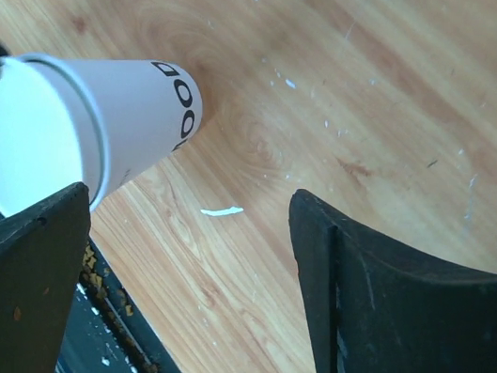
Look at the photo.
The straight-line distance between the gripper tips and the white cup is 0.063m.
